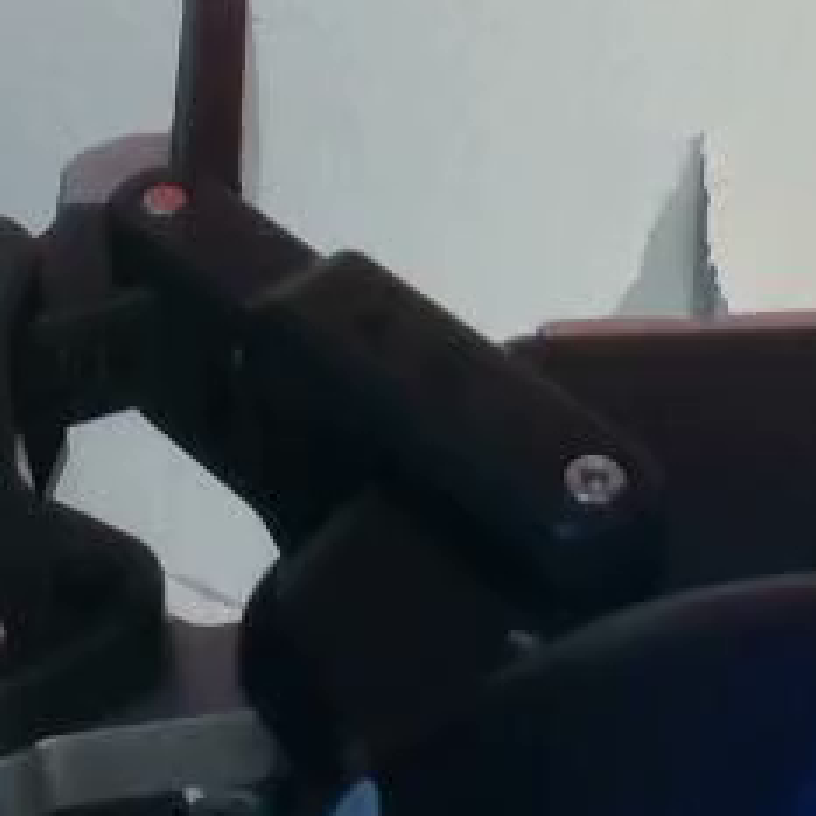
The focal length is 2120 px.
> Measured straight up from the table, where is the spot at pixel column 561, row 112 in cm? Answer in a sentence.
Its height is 0.0 cm.
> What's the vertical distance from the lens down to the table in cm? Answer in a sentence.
The camera is at 52.8 cm.
